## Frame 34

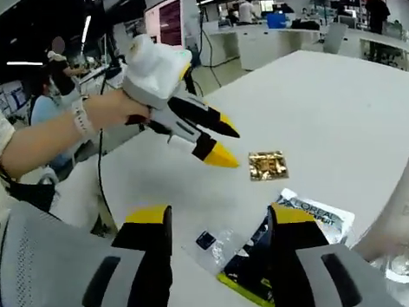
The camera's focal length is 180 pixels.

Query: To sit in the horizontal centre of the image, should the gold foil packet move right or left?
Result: Left.
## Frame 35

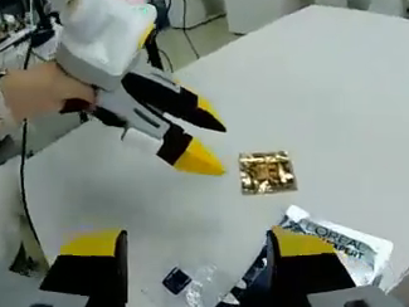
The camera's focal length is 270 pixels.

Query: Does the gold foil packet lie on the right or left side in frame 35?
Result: Right.
